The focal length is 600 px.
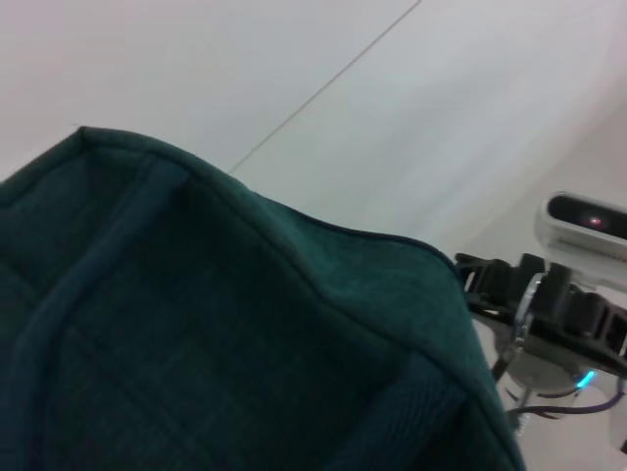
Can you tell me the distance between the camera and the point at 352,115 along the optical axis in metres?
0.708

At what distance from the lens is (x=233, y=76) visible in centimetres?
52.9

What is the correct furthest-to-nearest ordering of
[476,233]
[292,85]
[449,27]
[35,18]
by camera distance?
[476,233]
[449,27]
[292,85]
[35,18]

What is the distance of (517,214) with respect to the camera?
1617 mm

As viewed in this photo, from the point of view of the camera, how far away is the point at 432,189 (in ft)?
3.553

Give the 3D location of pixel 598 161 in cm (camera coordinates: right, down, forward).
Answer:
(74.8, -19.8, 155.2)

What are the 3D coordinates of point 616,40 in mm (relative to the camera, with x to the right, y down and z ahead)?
(573, -366, 1115)

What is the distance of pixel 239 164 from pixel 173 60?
0.576 ft

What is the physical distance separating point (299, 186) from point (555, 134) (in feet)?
2.698

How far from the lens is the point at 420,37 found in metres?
0.675

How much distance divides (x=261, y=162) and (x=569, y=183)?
116.3 centimetres

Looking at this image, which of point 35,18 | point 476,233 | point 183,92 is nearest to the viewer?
point 35,18

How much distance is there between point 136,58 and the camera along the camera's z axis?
45.1 centimetres

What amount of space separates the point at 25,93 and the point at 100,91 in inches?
2.16

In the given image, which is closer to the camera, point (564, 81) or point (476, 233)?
point (564, 81)

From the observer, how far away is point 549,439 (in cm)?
151.2

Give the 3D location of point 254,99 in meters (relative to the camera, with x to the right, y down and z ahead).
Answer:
(-0.051, -0.133, 0.573)

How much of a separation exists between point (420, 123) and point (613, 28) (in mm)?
479

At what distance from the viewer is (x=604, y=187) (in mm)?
1548

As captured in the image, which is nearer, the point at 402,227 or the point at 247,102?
the point at 247,102

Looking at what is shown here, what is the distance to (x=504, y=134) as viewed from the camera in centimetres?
110.6

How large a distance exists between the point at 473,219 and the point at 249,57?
1.014 meters

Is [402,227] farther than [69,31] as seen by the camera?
Yes
